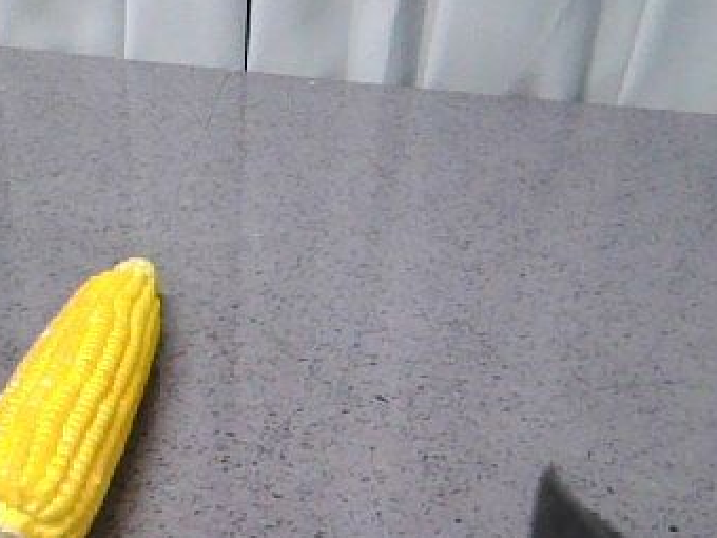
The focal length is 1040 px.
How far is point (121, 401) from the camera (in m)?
0.399
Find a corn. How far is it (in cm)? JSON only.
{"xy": [39, 465], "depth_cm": 34.9}
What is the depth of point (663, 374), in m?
0.484
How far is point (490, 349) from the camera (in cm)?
49.3
